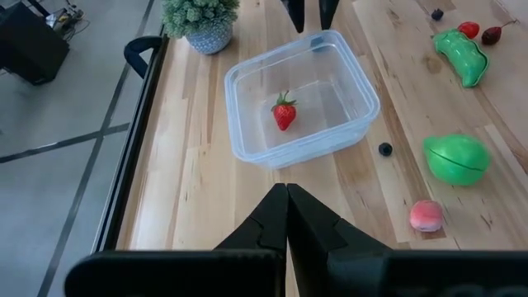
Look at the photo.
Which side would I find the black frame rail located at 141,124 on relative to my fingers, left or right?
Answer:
left
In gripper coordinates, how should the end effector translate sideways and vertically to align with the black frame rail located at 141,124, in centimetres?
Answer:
left 23.8, down 6.4
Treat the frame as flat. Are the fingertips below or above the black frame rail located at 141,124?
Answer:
below
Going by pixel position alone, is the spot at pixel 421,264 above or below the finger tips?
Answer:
below
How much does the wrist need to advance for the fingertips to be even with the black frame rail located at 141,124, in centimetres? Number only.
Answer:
37.4
